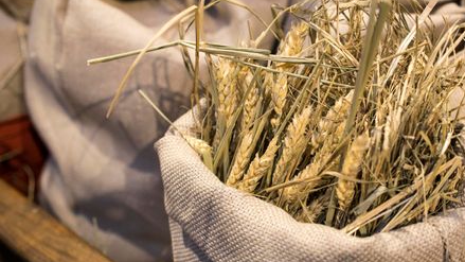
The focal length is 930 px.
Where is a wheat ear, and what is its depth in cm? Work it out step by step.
Pixel: (351, 171)
Edges: (340, 209), (363, 134)
Apparent size = √((363 - 340)² + (209 - 134)²) = 78 px
Real size ≈ 7.5 cm
Distance = focal length · real size / apparent size = 930 · 7.5 / 78 = 89.4 cm
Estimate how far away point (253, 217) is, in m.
0.91
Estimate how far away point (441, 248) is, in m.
0.91
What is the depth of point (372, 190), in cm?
93.1
